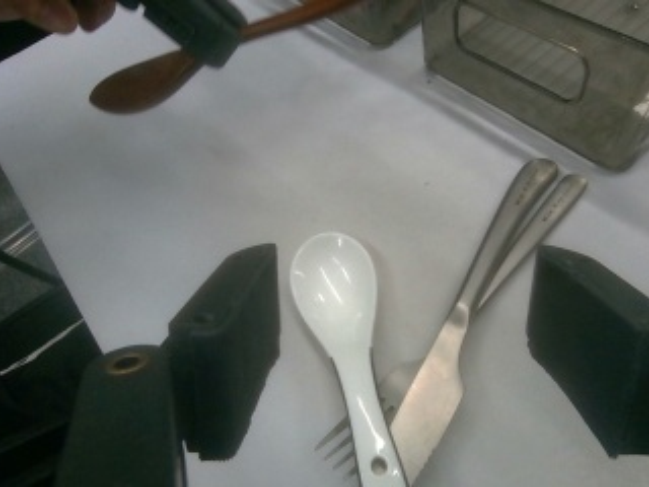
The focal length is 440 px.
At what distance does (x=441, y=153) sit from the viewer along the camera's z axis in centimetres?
26.0

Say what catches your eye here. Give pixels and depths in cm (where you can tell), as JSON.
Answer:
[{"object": "steel fork", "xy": [341, 449]}, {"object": "white ceramic spoon", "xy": [335, 295], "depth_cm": 21.8}, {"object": "steel knife", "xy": [443, 374], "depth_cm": 18.2}]

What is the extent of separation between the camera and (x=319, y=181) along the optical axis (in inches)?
10.71

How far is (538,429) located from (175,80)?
0.795 ft

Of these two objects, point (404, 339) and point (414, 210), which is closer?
point (404, 339)

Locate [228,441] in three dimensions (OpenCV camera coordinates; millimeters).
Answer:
(-16, 33, 74)

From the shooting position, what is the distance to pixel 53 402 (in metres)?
0.293

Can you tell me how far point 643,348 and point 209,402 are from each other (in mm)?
68

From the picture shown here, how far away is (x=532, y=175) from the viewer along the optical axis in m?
0.230

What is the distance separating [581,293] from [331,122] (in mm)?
239

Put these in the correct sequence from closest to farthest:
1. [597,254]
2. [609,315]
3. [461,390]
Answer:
[609,315] < [461,390] < [597,254]

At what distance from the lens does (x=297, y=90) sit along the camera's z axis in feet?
1.049

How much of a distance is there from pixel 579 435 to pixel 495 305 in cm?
6.4

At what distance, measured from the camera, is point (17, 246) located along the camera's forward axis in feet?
4.160

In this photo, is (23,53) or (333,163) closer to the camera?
(333,163)

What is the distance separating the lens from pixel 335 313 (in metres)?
0.212

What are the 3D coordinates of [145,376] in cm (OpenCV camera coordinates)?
(-2.5, 1.9, 6.5)

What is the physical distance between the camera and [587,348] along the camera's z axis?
0.076 metres
